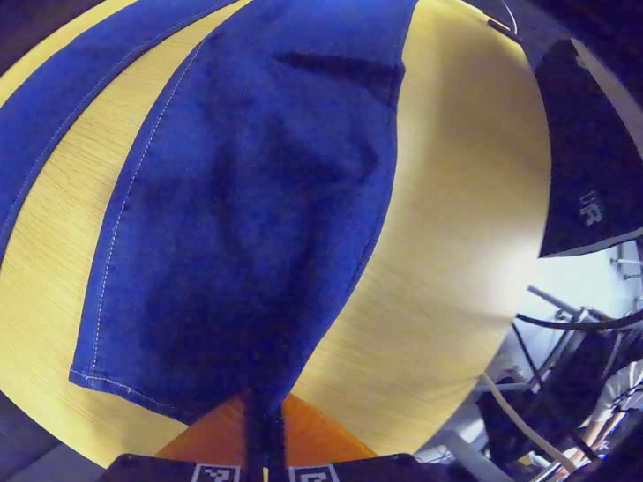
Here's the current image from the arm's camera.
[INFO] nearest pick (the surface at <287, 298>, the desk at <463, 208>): the surface at <287, 298>
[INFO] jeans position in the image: <251, 208>
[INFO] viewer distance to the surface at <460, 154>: 231 mm
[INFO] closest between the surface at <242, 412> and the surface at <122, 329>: the surface at <242, 412>
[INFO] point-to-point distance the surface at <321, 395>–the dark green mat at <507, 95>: not in the image
